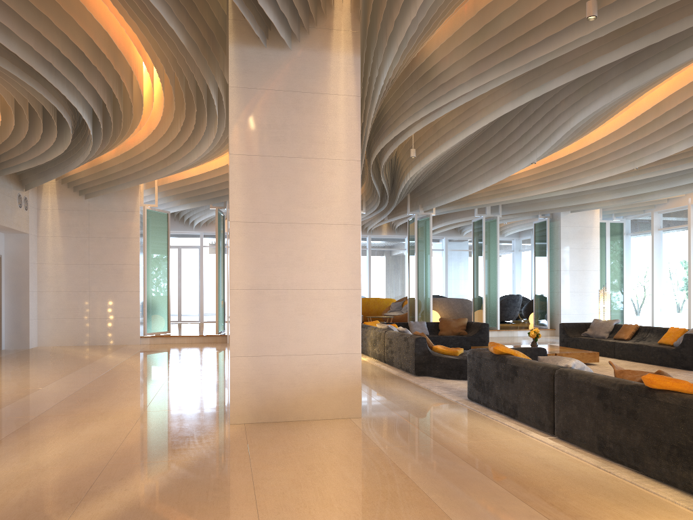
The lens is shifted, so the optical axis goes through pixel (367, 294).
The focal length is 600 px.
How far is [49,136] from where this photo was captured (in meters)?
9.65

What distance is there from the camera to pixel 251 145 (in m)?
5.60

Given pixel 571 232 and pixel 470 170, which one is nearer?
pixel 470 170

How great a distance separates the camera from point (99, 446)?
4.76 meters

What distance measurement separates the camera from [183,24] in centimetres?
529

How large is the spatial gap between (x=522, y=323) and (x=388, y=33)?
16.4m

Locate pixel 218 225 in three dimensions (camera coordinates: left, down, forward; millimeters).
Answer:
(3801, -1763, 15377)

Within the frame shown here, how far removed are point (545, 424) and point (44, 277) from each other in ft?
42.7

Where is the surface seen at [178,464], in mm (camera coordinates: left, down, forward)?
(1334, 1201, 4237)

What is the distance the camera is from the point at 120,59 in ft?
23.8

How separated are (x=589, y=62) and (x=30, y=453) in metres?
6.28

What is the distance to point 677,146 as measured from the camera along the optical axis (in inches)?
385

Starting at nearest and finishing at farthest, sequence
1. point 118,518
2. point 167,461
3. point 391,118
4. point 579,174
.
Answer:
point 118,518 < point 167,461 < point 391,118 < point 579,174

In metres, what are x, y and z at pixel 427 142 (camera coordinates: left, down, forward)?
(-1.01, -2.55, 10.06)

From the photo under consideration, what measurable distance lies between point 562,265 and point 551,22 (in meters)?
12.2

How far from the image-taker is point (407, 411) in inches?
242

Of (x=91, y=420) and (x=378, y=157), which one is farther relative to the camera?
(x=378, y=157)

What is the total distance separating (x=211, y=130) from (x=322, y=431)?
567 cm

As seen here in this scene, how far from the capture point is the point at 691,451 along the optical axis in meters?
3.47

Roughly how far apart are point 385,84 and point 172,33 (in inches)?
94.6

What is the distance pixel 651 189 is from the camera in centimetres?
1350

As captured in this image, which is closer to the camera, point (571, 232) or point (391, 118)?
point (391, 118)

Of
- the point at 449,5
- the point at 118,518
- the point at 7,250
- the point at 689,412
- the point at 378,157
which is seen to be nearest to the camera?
the point at 118,518
